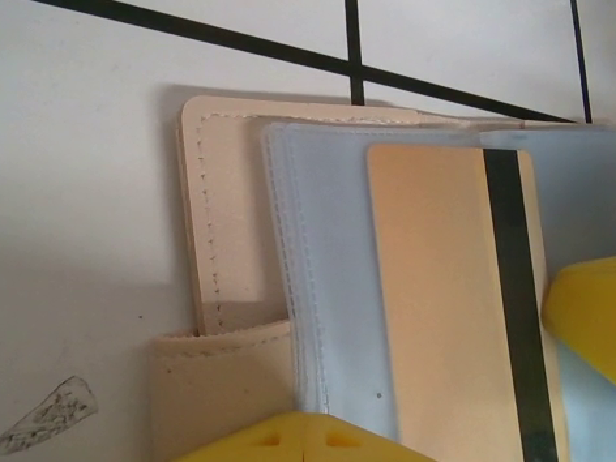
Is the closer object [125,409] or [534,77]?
[125,409]

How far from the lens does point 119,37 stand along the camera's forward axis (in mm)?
94

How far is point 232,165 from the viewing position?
0.333 feet

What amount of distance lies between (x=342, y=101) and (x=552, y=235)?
7.0 cm

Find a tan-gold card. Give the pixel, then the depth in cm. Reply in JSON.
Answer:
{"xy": [436, 313], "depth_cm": 11.2}

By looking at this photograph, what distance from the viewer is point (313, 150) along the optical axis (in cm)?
10.3

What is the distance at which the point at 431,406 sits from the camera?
0.108m

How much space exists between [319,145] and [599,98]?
13.1cm

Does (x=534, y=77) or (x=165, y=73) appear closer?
(x=165, y=73)

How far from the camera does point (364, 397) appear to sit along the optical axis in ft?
0.327

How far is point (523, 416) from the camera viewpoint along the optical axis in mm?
124

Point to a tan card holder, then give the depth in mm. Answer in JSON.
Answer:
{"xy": [223, 235], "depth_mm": 98}

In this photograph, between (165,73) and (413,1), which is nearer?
(165,73)

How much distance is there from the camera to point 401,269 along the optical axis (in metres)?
0.108

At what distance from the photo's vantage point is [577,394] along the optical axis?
0.138 m

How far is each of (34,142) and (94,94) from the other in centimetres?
1.4

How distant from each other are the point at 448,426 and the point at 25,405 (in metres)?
0.082

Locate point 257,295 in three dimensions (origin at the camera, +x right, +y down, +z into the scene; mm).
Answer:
(-10, 12, 98)

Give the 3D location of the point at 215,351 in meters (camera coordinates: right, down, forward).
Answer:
(-0.016, 0.021, 0.087)
